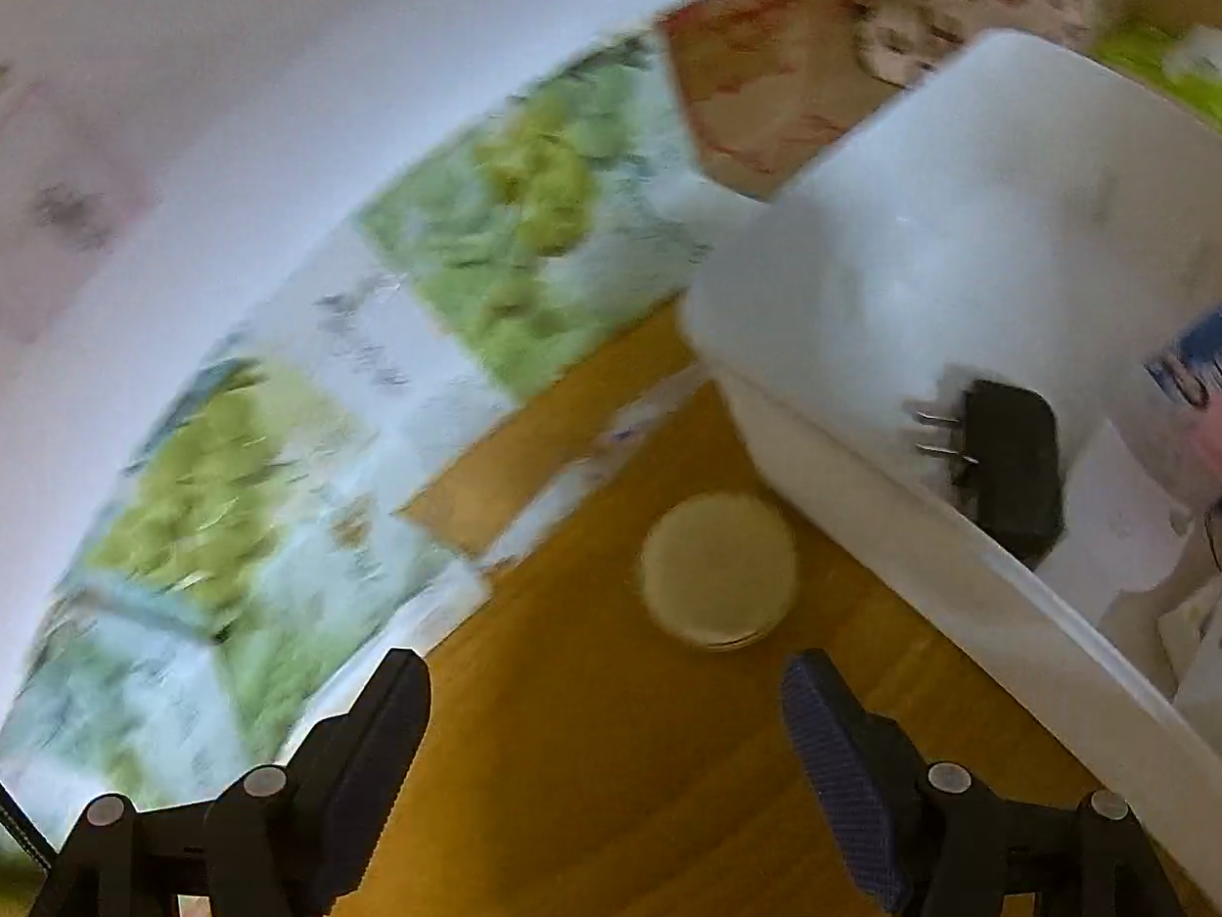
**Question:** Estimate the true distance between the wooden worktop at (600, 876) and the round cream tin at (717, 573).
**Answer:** Roughly 11.1 centimetres.

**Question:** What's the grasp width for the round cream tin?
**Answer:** Best guess: 5.5 centimetres.

